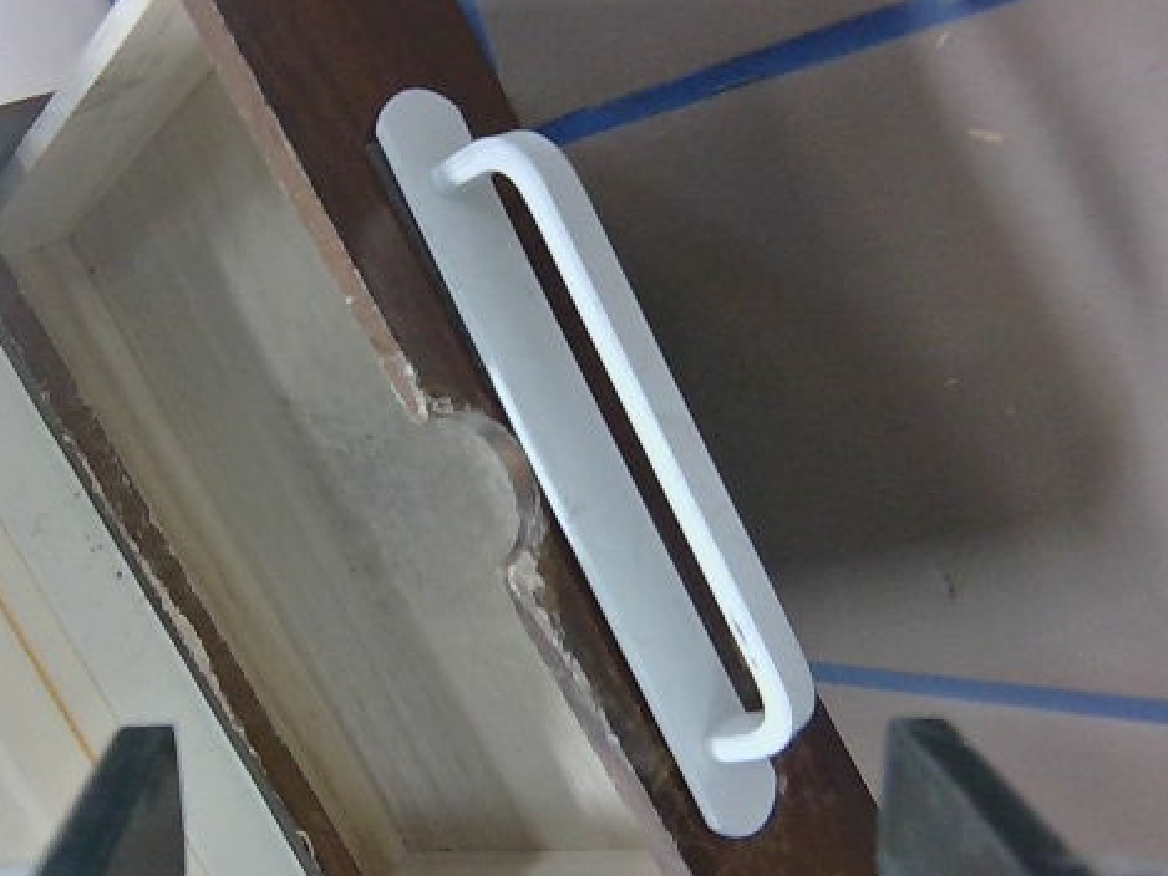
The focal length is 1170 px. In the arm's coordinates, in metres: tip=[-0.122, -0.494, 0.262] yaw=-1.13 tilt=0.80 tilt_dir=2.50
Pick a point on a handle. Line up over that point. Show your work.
Handle: at (529, 160)
Spot straight below the gripper: (1138, 212)
Offset right in the image: about -0.091 m
Offset up in the image: about 0.035 m
Image right, in the arm's axes = (cos(yaw), sin(yaw)) = (cos(-1.13), sin(-1.13)) = (0.427, -0.904)
Image up, in the arm's axes = (-sin(yaw), cos(yaw)) = (0.904, 0.427)
Move = offset right * image right + offset up * image up = -0.091 * (0.427, -0.904) + 0.035 * (0.904, 0.427) = (-0.007, 0.097) m
New position = tip + move = (-0.122, -0.494) + (-0.007, 0.097) = (-0.129, -0.397) m
Length of the move = sqrt((-0.007)^2 + 0.097^2) = 0.097 m
Already lined up (within 0.02 m)? 0.097 >= 0.02, so no
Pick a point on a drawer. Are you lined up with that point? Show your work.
Drawer: at (180, 235)
Spot straight below the gripper: (1138, 212)
Offset right in the image: about -0.269 m
Offset up in the image: about -0.033 m
Image right, in the arm's axes = (cos(yaw), sin(yaw)) = (cos(-1.13), sin(-1.13)) = (0.427, -0.904)
Image up, in the arm's axes = (-sin(yaw), cos(yaw)) = (0.904, 0.427)
Move = offset right * image right + offset up * image up = -0.269 * (0.427, -0.904) + (-0.033) * (0.904, 0.427) = (-0.145, 0.229) m
New position = tip + move = (-0.122, -0.494) + (-0.145, 0.229) = (-0.267, -0.265) m
Length of the move = sqrt((-0.145)^2 + 0.229^2) = 0.271 m
Lined up (within 0.02 m)? 0.271 >= 0.02, so no
